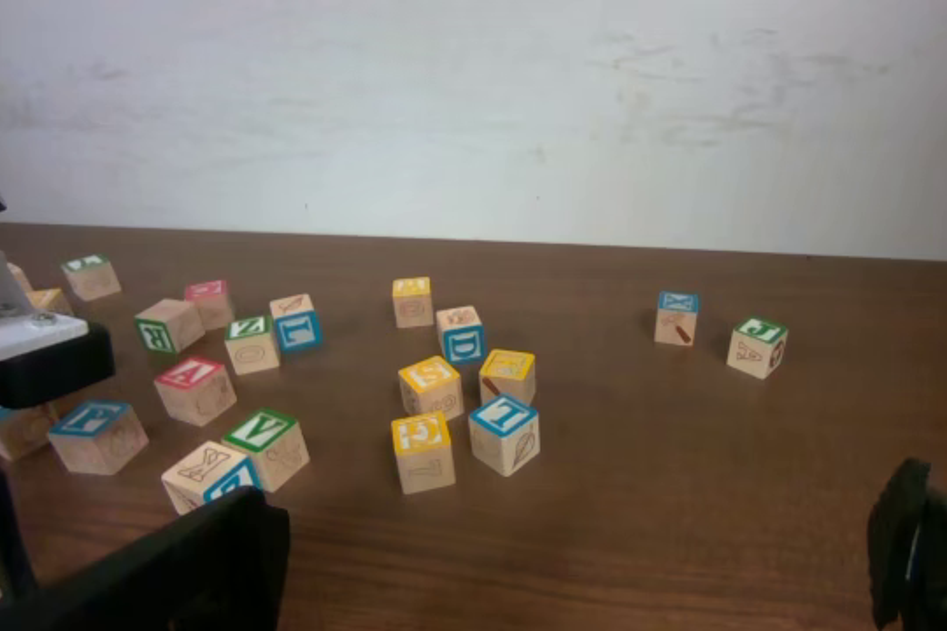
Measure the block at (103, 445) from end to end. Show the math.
Actual size ≈ 4.4 cm
Edges: (80, 407), (119, 470)
Size in the image = √((119 - 80)² + (470 - 407)²) = 74 px
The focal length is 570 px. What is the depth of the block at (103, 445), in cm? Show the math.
Distance = focal length · actual size / size in the image = 570 · 4.4 / 74 = 33.9 cm
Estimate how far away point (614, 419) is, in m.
0.377
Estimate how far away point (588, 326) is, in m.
0.481
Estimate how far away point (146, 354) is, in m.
0.444
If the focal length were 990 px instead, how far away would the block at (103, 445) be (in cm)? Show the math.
Distance = focal length · actual size / size in the image = 990 · 4.4 / 74 = 58.9 cm
